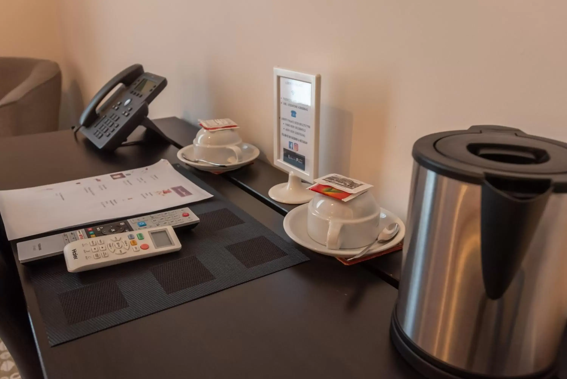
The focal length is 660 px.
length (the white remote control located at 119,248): 14.0 centimetres
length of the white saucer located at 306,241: 15.8 centimetres
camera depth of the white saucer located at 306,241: 84.0 centimetres
